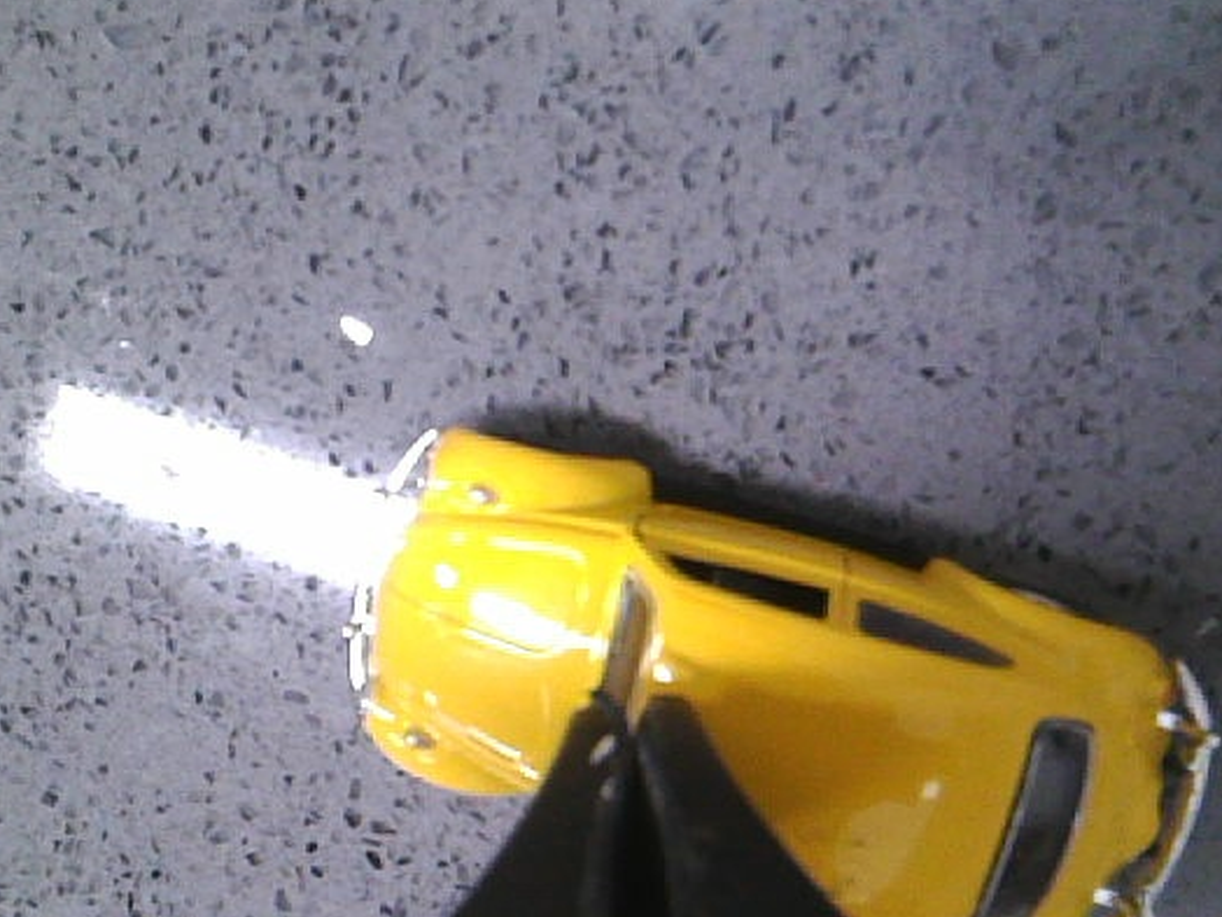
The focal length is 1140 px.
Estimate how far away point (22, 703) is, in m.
0.184
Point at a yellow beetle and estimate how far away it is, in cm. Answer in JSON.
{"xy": [978, 759], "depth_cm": 13.0}
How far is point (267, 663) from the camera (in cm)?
17.8
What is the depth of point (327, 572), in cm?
17.5
